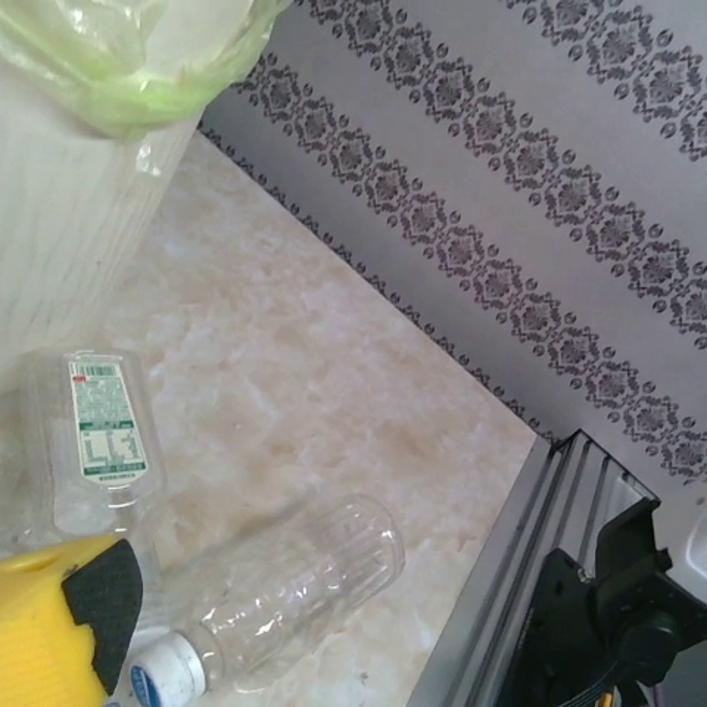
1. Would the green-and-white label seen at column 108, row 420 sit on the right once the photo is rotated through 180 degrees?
yes
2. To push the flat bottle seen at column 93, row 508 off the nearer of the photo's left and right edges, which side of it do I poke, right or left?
right
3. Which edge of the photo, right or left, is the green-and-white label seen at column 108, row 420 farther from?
right
